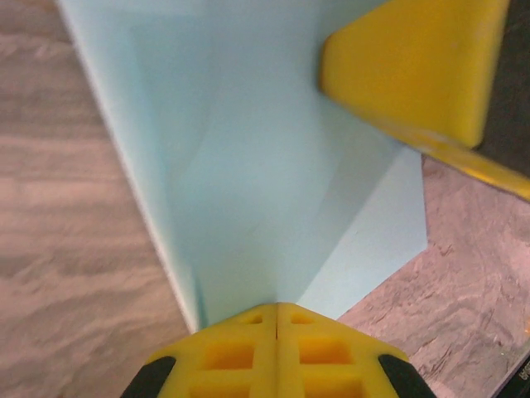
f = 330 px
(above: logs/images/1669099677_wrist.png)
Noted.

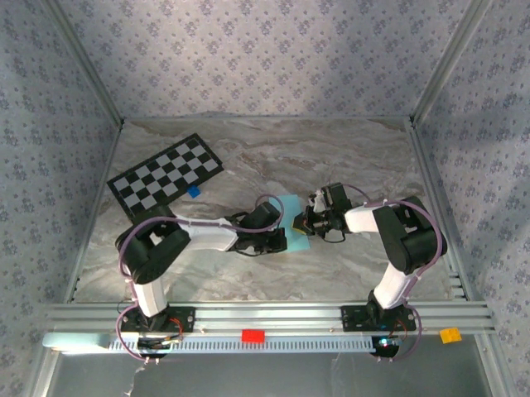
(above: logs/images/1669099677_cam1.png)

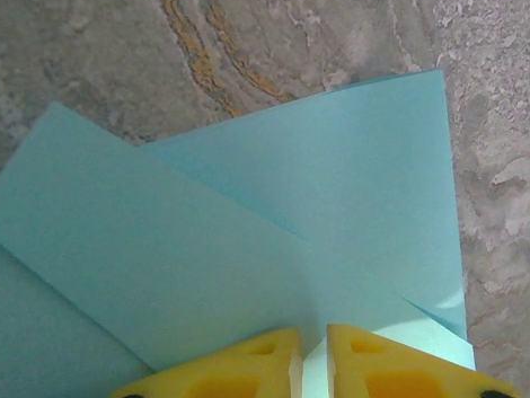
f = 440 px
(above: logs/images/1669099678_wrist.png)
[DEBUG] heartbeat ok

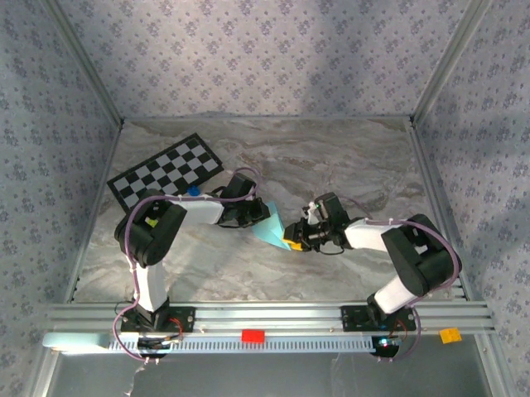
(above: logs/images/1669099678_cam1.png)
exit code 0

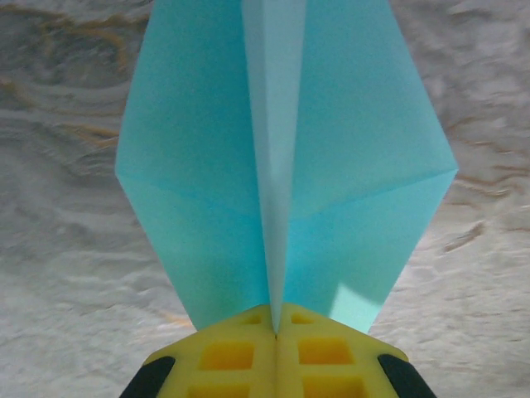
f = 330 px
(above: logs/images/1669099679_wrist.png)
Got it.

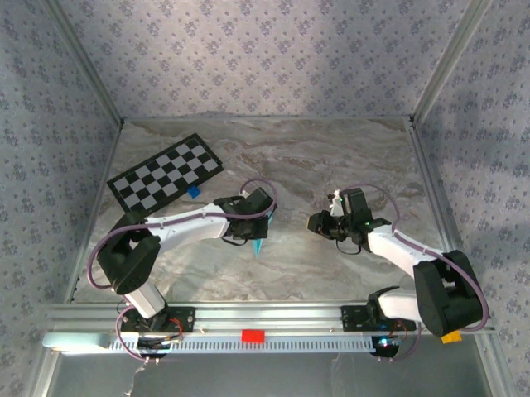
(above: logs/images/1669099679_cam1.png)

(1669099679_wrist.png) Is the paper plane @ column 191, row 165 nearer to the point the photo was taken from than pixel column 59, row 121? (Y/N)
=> Y.
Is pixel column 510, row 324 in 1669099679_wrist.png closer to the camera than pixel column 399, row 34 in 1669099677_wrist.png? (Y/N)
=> N.
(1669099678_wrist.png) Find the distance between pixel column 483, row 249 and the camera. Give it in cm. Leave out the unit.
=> 13.2
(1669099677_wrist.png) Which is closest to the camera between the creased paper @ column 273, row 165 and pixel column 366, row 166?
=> creased paper @ column 273, row 165
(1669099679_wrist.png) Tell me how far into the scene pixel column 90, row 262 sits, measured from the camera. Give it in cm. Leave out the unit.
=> 12.7
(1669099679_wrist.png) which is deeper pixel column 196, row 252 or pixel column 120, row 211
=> pixel column 120, row 211
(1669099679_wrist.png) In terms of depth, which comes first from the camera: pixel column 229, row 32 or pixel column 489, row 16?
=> pixel column 229, row 32
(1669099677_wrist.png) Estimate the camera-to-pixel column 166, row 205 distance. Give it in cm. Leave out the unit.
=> 7.0
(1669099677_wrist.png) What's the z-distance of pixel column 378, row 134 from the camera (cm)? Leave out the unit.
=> 10.4
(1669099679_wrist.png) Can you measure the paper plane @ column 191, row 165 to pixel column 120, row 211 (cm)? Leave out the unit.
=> 6.7
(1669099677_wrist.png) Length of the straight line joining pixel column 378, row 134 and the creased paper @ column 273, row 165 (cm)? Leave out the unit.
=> 4.2
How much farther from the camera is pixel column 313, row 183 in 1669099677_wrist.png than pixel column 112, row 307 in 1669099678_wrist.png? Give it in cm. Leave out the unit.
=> 2.3
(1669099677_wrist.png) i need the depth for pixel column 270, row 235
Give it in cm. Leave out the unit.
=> 8.8
